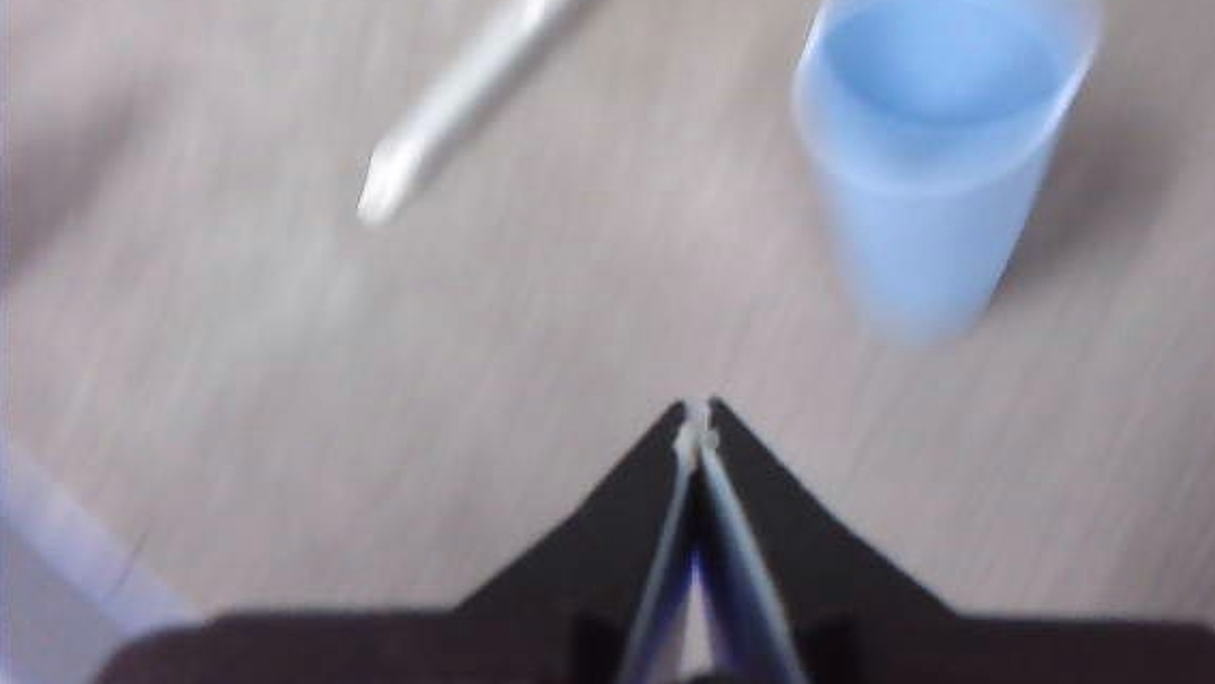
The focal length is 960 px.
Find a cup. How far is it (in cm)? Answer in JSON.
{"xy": [950, 48], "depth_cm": 32.9}
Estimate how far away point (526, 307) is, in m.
0.408
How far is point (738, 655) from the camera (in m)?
0.091
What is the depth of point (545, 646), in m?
0.046
